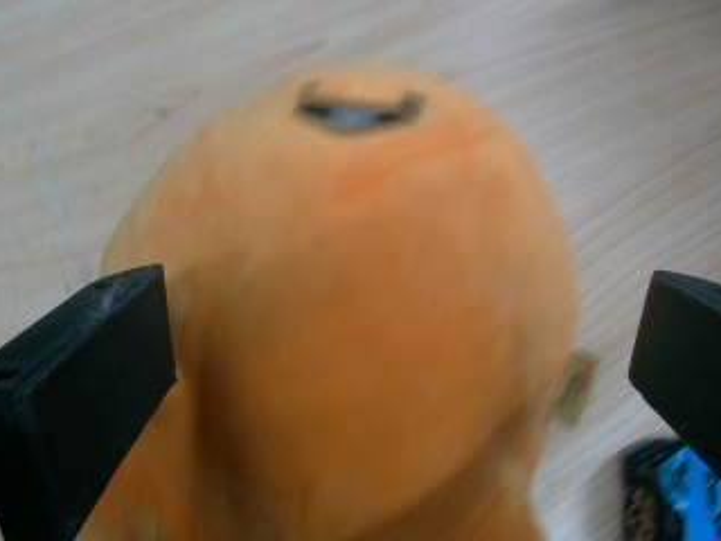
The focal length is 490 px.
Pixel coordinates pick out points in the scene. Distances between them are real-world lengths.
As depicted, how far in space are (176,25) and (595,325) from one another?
26.8cm

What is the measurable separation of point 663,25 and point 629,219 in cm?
13.1

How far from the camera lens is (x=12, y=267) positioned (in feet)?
0.69

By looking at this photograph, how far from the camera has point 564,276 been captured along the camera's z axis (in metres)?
0.20

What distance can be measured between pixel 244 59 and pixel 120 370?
0.754ft

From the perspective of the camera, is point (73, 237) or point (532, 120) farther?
point (532, 120)

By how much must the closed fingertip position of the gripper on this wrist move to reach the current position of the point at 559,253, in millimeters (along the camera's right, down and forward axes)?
(73, -15, 88)

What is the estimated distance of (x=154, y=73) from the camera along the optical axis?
0.855 ft

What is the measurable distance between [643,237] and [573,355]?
0.208 ft

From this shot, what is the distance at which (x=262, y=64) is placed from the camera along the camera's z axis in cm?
25.9

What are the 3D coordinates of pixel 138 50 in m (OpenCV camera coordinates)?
(-0.123, -0.122, 0.269)

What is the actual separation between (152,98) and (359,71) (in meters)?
0.11

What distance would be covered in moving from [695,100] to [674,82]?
1.4 cm

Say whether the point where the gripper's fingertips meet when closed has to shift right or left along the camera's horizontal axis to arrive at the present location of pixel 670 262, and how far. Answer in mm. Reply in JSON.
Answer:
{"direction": "right", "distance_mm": 118}

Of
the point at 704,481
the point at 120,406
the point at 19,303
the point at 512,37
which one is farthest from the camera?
the point at 512,37

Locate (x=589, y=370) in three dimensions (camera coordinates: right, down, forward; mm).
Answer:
(85, 37, 182)

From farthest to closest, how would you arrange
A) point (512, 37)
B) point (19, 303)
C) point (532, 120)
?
point (512, 37) > point (532, 120) > point (19, 303)

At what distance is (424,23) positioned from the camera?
0.27m

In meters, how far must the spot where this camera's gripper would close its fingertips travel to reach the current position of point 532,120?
0.16

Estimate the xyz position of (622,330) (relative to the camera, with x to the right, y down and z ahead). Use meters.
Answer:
(0.101, 0.023, 0.189)

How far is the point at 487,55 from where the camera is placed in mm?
256

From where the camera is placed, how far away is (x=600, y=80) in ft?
0.81

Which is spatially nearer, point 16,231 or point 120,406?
point 120,406

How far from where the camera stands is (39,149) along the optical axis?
240 millimetres

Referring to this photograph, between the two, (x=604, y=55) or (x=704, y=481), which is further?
(x=604, y=55)

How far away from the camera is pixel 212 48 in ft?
0.88

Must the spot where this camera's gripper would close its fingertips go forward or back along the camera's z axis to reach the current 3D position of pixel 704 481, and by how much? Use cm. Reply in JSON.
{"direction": "forward", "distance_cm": 3.4}
